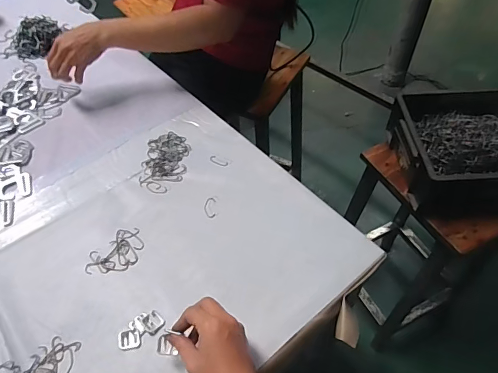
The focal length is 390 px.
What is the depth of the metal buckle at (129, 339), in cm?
48.6
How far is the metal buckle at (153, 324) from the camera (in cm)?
50.2
